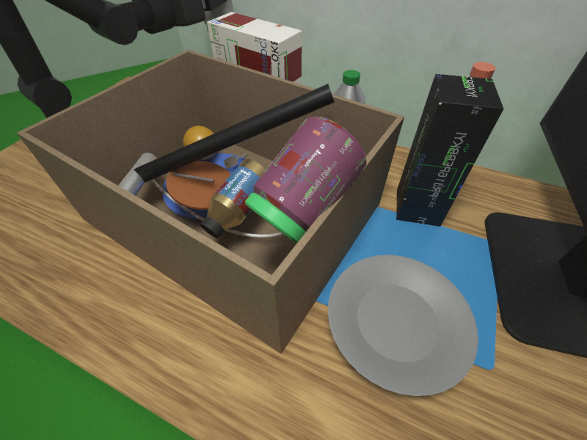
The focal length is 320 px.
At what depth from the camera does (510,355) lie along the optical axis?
39.1 centimetres

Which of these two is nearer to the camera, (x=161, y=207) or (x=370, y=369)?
(x=370, y=369)

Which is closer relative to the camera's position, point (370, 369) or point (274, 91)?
point (370, 369)

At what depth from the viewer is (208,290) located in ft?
1.28

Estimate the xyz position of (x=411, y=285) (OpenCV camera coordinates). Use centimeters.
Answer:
(16.3, 9.1, 44.4)

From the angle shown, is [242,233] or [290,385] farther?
[242,233]

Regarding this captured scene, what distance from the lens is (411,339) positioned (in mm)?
398

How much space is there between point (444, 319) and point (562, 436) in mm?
153

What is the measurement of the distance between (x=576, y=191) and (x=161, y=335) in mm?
588

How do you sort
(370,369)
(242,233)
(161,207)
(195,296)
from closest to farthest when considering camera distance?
(370,369) → (195,296) → (242,233) → (161,207)

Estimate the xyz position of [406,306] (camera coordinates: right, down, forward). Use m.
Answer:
(0.150, 0.115, 0.426)

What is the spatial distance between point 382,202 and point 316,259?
259 mm

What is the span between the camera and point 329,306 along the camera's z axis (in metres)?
0.41

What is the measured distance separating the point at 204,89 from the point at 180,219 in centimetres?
25.6

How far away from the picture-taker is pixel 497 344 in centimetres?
40.0

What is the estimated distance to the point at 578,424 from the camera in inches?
13.54

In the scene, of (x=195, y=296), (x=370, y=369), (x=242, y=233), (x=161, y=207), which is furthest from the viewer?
(x=161, y=207)

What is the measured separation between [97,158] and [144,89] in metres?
0.13

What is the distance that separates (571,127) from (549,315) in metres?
0.28

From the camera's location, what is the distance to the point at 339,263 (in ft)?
1.54

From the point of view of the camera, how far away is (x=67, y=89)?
56.3 cm

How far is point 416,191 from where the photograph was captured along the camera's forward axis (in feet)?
1.56

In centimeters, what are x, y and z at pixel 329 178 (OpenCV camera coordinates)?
(3.4, -3.9, 30.5)
